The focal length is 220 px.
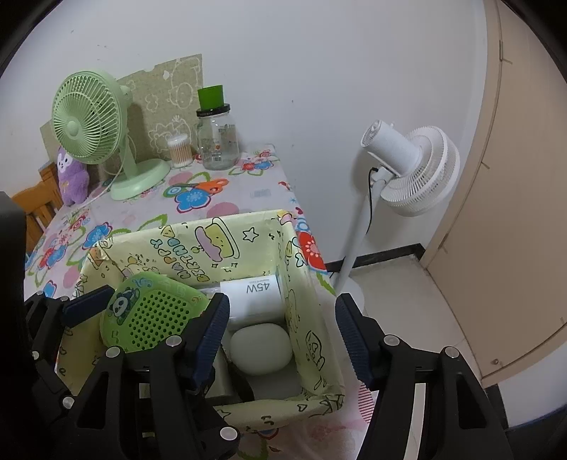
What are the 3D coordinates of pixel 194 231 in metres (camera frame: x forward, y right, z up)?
(0.174, -0.074, 0.009)

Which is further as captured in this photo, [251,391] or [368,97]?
[368,97]

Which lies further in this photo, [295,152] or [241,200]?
[295,152]

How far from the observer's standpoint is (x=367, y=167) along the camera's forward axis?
2.245 ft

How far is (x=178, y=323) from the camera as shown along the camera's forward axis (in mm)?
126

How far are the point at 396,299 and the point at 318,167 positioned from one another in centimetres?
79.0

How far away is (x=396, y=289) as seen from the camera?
40.70 inches

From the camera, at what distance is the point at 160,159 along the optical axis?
47.5cm

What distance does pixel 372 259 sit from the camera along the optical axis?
1.13 m

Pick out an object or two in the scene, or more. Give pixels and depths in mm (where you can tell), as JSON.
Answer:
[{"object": "white standing fan", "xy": [411, 170], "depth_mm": 475}, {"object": "smooth white oval case", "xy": [260, 349], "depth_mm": 165}, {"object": "green fan", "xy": [88, 131]}, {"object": "yellow cartoon-print box", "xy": [305, 283], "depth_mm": 132}, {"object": "glass jar", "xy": [218, 141]}]

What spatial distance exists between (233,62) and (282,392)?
0.62 metres

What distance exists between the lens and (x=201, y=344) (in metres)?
0.07

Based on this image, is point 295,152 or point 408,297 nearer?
point 295,152

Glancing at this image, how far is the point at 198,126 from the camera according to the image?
1.265 feet

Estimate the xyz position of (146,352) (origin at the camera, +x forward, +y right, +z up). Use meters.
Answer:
(0.069, -0.056, -0.045)

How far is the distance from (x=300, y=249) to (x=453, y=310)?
1.23m

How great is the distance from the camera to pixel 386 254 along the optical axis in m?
1.12

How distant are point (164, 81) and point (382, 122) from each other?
0.56 m
